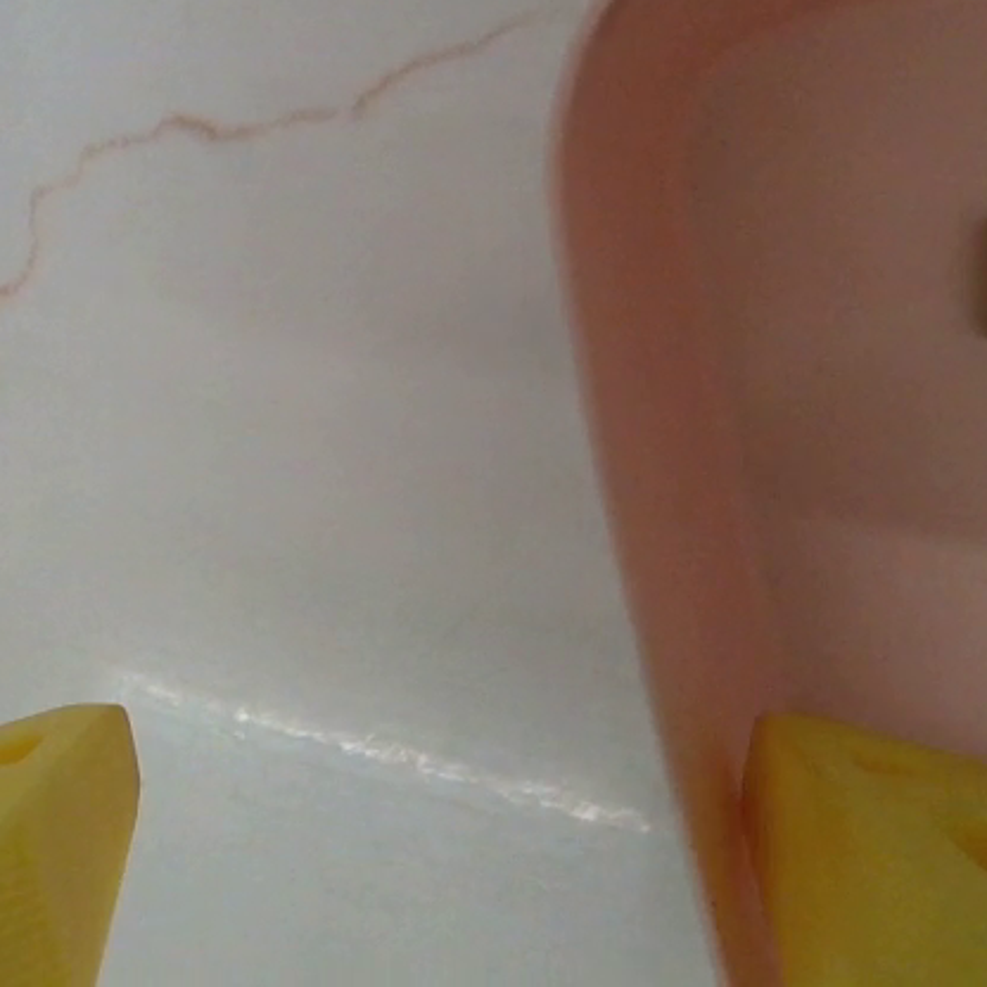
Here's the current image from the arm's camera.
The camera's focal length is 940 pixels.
**How far off is the shallow pink tray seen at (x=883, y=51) from the fingertips in each gripper direction? (in cm) Answer in JSON. Use signs: + is right and down and forward.**
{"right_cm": 4.6, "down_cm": -6.3, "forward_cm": 3.5}

